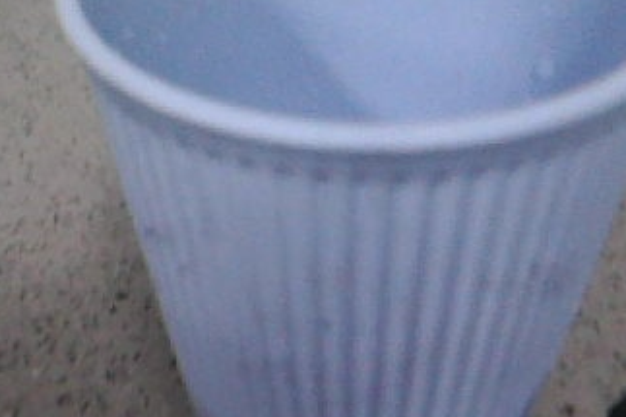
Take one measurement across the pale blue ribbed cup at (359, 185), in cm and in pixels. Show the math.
Actual span ≈ 7.1 cm
Edges: (90, 69), (586, 284)
Span in pixels = sqrt((586 - 90)^2 + (284 - 69)^2) = 541 px
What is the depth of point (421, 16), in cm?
15.9
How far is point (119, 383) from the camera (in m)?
0.208
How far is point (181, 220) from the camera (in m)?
0.115
